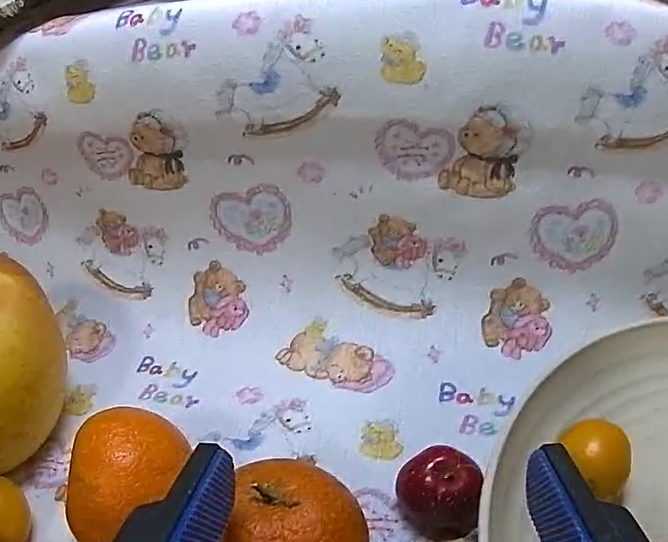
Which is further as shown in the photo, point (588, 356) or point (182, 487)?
point (588, 356)

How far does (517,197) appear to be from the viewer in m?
0.199

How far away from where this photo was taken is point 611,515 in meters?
0.080

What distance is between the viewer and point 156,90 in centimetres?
20.0

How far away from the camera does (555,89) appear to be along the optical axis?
0.174m

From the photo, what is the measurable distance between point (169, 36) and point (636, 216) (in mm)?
194

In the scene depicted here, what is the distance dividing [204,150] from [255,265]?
0.184 feet

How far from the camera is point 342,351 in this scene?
9.03 inches

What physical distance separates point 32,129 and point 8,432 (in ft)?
0.442

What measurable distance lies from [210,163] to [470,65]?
0.358 feet

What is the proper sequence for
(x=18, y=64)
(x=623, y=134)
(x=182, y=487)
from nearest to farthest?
(x=182, y=487) → (x=623, y=134) → (x=18, y=64)

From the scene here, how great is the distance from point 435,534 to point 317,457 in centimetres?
5.2

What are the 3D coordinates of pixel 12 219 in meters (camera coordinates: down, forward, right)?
(-0.030, 0.257, -0.173)

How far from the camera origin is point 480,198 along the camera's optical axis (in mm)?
202

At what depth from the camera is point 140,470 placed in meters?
0.137

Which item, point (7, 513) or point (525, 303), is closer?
point (7, 513)

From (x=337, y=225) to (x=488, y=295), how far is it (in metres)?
0.069

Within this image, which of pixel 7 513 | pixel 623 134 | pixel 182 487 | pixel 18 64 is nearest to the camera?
pixel 182 487

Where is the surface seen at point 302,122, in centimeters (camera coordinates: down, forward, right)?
(-5.5, 19.8, -1.2)

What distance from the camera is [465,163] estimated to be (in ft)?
0.644

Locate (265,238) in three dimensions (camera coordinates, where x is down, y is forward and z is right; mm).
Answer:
(-14, 233, -29)

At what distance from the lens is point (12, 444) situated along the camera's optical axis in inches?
6.61
